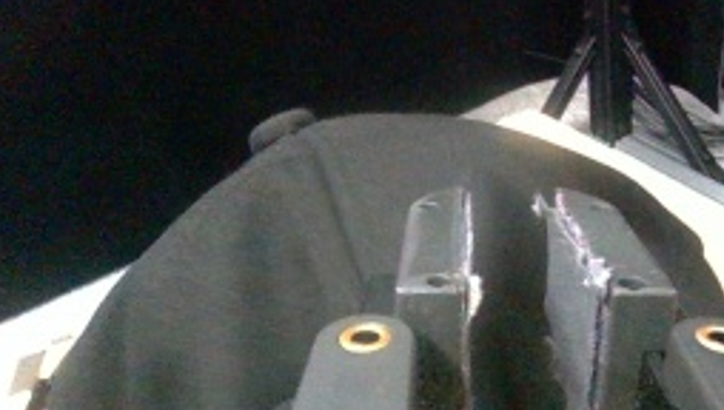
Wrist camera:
Looking at the spot at column 21, row 115 and the spot at column 651, row 44, what sits nearer the lens is the spot at column 21, row 115.
The spot at column 608, row 129 is at a depth of 61 inches.
The spot at column 95, row 385 appears at a camera distance of 6 inches.
The spot at column 126, row 58 appears at a camera distance of 46 inches.
The spot at column 98, row 106 appears at a camera distance of 47 inches.
